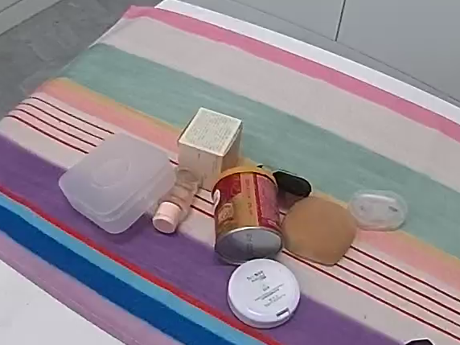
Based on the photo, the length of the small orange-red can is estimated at 0.075 m.
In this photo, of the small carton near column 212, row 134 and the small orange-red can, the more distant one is the small carton.
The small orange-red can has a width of 0.051 m.
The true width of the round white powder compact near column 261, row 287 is 0.057 m.
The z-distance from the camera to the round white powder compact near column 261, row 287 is 0.377 m.
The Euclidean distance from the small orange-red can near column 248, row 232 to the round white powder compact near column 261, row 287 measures 0.045 m.
